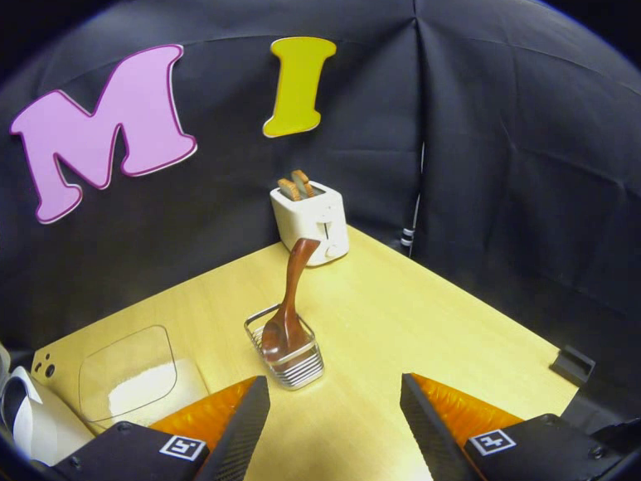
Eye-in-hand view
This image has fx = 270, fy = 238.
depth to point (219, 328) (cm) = 47
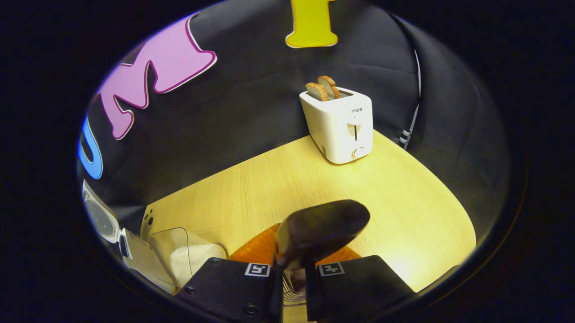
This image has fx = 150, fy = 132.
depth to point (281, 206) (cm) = 31
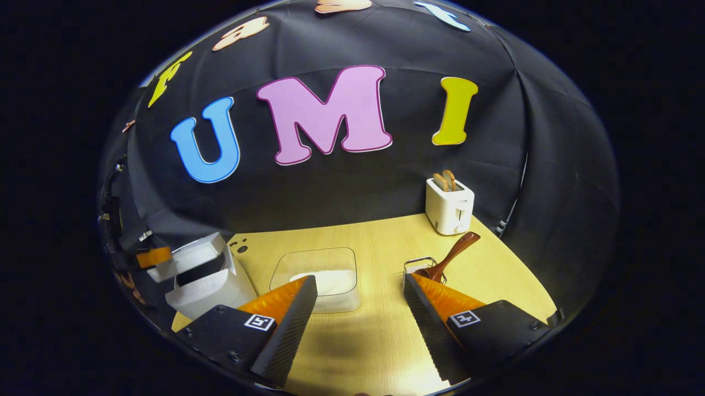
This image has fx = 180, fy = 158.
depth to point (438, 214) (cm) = 57
